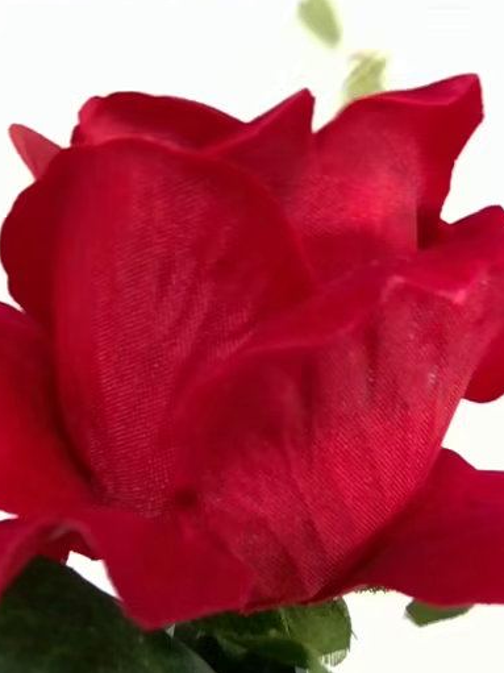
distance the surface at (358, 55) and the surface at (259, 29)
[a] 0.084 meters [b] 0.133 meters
[a]
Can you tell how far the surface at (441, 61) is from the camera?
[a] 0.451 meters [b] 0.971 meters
[a]
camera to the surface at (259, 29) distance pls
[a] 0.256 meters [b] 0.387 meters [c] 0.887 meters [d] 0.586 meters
[b]
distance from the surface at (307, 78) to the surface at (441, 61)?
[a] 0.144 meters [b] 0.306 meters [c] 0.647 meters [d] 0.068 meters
[a]
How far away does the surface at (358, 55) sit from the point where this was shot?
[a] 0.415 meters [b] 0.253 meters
[a]
